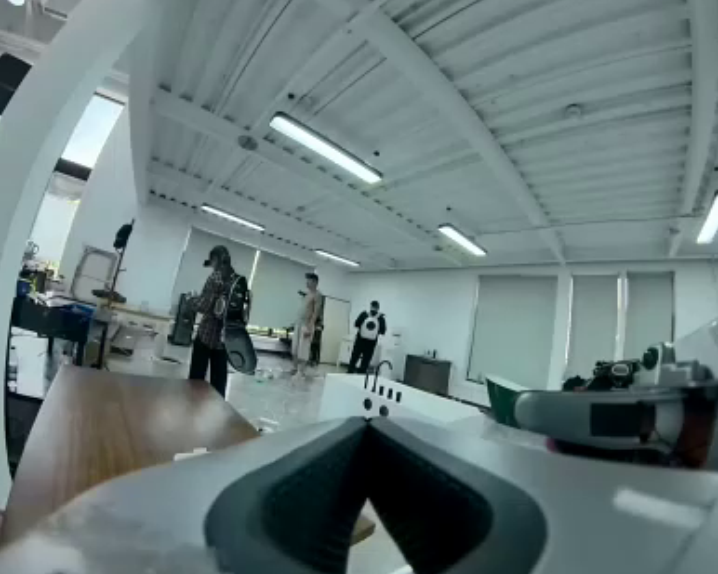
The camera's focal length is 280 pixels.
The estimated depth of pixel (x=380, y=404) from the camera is 7.6 feet.
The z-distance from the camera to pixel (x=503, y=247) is 14.2 feet.
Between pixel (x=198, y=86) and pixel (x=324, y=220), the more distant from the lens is pixel (x=324, y=220).
